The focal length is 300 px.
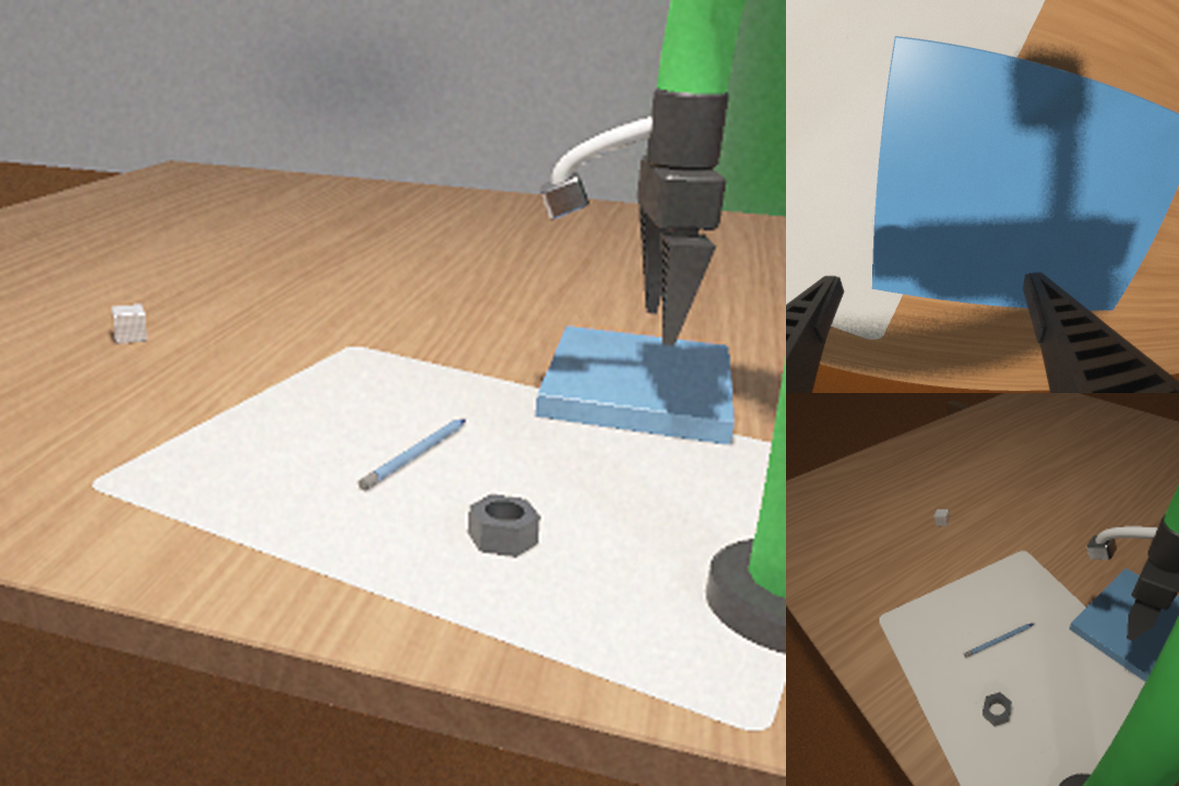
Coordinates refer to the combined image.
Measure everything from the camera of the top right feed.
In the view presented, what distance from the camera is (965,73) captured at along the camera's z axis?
12.9 centimetres

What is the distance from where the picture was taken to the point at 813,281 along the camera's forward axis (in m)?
0.20

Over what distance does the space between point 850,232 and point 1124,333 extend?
27.0 centimetres

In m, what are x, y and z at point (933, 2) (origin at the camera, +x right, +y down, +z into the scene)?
(-0.023, -0.099, 0.130)

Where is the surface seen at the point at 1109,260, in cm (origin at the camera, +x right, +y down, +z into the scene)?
(8.5, 4.2, 18.5)

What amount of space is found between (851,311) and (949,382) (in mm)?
136

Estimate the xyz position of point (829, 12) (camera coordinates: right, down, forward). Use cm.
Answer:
(-7.9, -9.9, 12.4)

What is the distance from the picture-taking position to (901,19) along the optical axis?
131 millimetres

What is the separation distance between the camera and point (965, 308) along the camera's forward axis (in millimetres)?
220

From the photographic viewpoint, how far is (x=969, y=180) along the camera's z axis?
15.2 centimetres

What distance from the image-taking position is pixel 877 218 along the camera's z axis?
0.514 ft

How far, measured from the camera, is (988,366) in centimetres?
25.9

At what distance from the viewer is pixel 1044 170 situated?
15.3 cm

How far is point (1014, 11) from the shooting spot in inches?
5.32

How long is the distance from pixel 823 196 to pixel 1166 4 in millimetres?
248

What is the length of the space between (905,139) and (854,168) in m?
0.05
